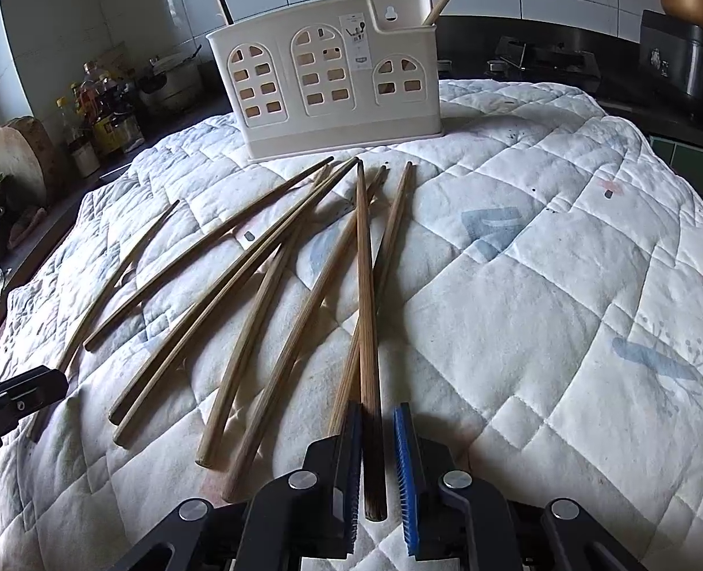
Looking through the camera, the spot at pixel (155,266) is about 23.4 centimetres away.
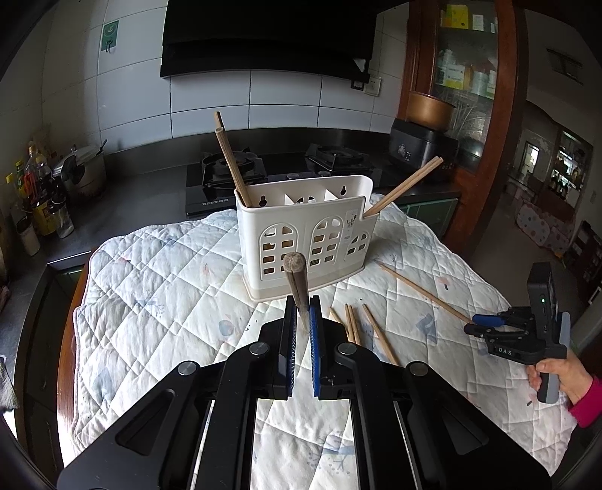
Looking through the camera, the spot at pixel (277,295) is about 31.8 centimetres away.
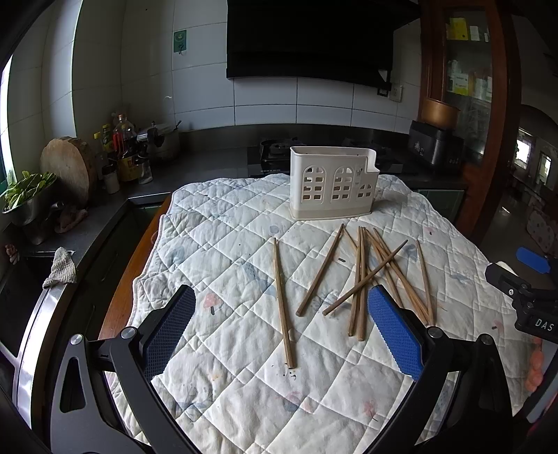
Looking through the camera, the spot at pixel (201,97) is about 92.4 centimetres away.
